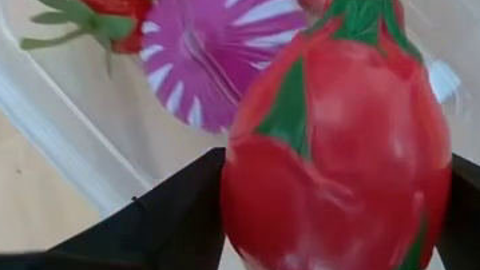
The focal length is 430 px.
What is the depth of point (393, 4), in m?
0.080
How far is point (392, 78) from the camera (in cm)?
7.3
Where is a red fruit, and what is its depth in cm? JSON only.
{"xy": [336, 174], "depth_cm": 6.9}
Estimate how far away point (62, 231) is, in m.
0.180
